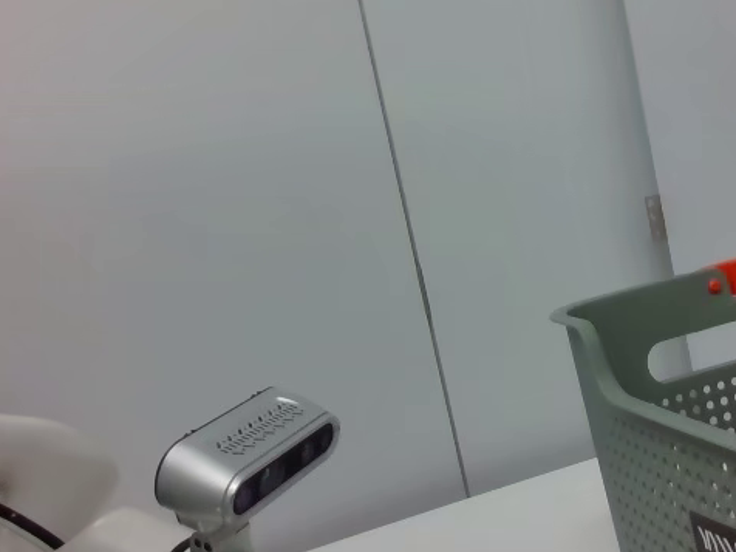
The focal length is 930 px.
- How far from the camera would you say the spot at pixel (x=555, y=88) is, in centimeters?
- 89.1 centimeters
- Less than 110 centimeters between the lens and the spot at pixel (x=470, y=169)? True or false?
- True
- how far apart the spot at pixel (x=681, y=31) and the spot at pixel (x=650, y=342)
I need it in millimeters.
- 361 millimeters
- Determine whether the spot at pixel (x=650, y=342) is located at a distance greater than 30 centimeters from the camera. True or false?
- True
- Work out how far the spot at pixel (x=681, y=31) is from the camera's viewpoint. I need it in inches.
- 32.1 inches
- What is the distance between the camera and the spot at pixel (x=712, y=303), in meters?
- 0.595 meters
